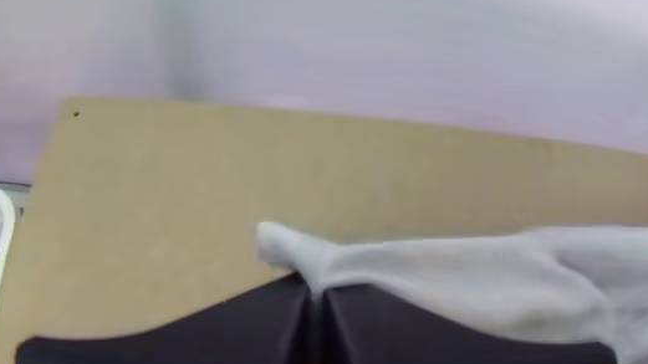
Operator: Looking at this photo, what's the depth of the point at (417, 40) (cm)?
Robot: It's about 50.6 centimeters away.
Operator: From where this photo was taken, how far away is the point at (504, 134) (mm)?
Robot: 510 millimeters from the camera.
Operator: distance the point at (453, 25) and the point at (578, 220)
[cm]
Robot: The distance is about 28.6 centimeters.
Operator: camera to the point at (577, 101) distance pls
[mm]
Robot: 586 millimeters, roughly.
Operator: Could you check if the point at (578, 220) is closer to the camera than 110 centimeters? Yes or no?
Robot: Yes
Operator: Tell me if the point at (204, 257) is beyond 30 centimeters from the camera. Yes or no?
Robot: Yes
